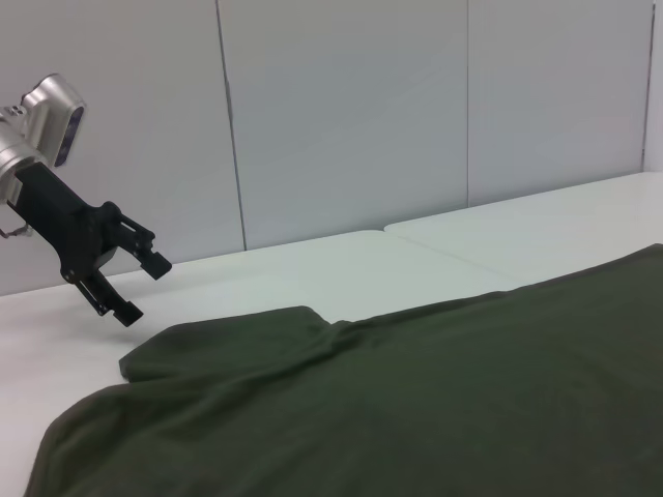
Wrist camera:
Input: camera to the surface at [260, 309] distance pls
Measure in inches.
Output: 25.9 inches
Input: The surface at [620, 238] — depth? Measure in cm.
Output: 80.8 centimetres
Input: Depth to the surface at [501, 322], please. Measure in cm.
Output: 56.7 centimetres
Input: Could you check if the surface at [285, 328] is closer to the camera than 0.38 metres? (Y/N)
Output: N
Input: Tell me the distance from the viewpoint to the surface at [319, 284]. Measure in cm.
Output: 72.2 centimetres
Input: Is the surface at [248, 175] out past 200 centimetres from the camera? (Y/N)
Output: N
